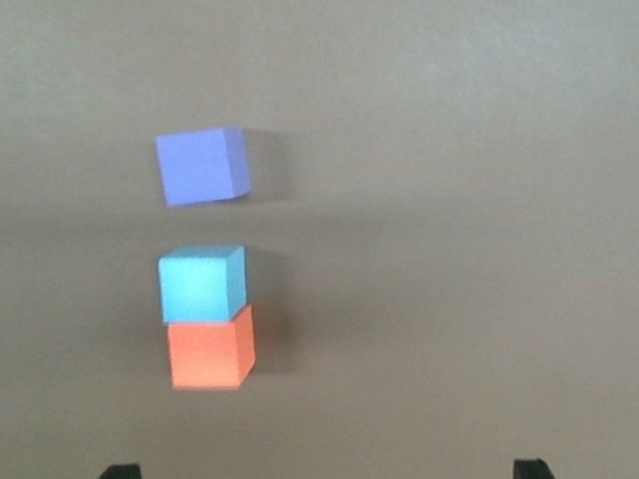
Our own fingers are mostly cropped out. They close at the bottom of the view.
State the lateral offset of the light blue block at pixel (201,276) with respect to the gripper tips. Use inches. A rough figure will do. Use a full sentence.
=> For the fingers to line up with the light blue block at pixel (201,276), the hand should shift 5 inches left.
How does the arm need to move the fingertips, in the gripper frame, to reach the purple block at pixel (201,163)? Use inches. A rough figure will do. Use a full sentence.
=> In the tool frame, the purple block at pixel (201,163) is offset from the fingertips by 5 inches left, 3 inches up and 15 inches forward.
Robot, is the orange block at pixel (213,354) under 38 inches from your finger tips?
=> yes
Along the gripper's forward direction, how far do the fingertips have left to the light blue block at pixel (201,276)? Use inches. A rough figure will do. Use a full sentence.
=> Depth-wise, along the approach, the light blue block at pixel (201,276) lies in front of the fingers by 15 inches.
